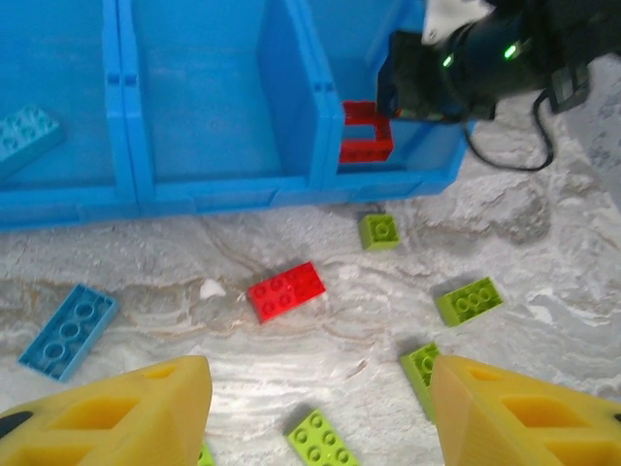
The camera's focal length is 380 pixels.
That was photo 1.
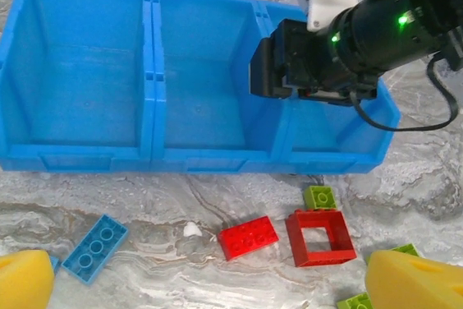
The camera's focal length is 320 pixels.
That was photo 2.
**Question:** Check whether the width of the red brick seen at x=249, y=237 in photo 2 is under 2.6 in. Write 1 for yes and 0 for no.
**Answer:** 1

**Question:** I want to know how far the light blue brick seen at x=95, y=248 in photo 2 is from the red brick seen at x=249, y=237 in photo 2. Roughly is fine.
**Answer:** Somewhere around 7 in.

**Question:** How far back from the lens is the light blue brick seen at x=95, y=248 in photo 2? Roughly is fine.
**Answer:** Depth: 13 in.

